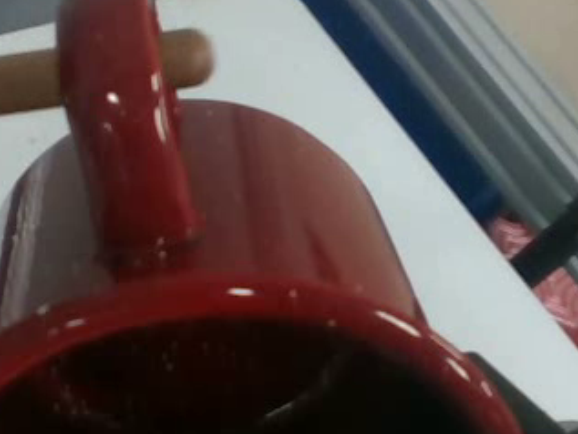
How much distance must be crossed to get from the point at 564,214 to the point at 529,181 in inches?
6.35

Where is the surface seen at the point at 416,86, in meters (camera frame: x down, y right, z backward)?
(-0.107, 0.105, -0.908)

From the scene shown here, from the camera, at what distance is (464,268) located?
634 millimetres

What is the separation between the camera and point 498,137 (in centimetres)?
87.1

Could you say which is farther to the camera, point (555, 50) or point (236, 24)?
point (555, 50)

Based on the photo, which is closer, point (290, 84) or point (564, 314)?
point (290, 84)

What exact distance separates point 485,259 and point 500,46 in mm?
288

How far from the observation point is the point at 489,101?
0.86 meters

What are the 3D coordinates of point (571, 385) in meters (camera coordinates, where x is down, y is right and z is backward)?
(0.094, 0.157, -0.620)

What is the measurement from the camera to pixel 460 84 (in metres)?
0.88

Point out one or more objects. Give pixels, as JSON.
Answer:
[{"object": "red mug", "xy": [212, 376]}]

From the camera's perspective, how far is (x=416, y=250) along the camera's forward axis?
0.62 meters

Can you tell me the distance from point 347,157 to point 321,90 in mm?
50

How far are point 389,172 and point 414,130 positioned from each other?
12.18 inches

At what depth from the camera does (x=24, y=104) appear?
0.549 feet

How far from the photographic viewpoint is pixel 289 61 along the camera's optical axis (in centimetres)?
66.6

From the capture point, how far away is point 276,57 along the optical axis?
66.3 centimetres
